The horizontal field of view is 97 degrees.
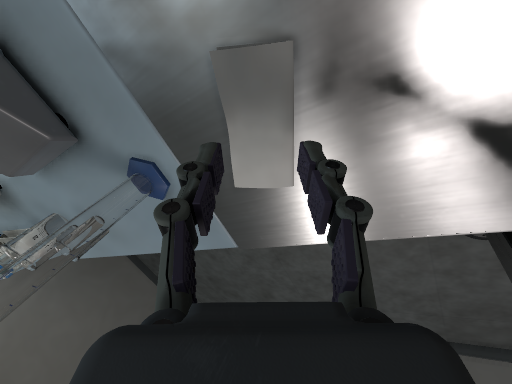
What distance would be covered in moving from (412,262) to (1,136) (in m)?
1.745

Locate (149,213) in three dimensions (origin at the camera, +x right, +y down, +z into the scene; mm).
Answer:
(-164, 33, 350)

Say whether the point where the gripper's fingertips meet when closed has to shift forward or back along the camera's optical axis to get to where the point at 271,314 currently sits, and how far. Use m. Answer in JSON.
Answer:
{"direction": "back", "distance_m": 0.086}

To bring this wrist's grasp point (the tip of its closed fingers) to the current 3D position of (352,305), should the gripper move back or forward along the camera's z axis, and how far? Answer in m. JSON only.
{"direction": "back", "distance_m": 0.069}

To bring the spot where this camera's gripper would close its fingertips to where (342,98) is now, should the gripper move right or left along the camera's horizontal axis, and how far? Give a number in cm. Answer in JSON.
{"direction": "right", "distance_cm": 6.0}

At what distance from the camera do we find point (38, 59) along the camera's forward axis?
24.3 cm

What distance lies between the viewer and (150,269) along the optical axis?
9.497ft

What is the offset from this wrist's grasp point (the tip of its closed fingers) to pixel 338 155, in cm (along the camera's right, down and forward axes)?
(6.6, -1.7, 5.1)

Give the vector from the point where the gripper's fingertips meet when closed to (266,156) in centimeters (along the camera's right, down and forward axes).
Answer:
(0.6, -1.9, 6.5)

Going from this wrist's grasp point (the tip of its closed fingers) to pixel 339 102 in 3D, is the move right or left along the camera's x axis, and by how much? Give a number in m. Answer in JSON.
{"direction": "right", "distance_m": 0.058}

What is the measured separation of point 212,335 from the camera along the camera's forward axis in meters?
0.046

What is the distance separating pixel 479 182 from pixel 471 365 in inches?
88.67

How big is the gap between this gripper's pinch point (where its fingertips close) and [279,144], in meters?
0.066

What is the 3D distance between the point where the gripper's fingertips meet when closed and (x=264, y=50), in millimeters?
85

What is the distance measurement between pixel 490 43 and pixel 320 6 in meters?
0.095

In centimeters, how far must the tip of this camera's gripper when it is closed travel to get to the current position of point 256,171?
7.6

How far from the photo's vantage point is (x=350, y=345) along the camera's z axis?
0.044 m

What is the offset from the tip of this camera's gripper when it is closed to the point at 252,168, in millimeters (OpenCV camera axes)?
(-6, -9, 75)

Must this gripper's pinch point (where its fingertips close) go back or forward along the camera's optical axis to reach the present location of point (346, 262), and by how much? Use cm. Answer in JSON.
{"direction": "back", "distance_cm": 6.4}

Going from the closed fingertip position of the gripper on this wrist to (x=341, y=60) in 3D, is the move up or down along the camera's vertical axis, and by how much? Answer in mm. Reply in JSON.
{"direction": "up", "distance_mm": 74}
